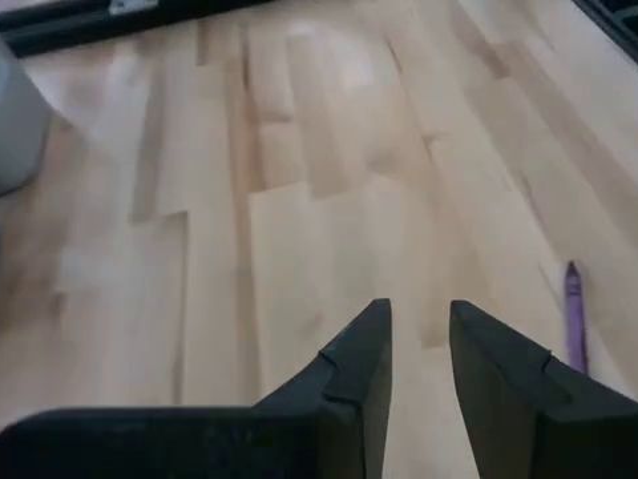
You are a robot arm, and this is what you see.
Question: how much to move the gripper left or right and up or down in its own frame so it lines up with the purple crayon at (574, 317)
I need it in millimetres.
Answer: 91 mm right; 58 mm down

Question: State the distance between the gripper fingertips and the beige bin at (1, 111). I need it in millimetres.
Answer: 380 mm

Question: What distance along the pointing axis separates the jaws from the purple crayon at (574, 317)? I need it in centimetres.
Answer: 10.3 cm

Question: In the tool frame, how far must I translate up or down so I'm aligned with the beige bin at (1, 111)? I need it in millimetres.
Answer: 40 mm up

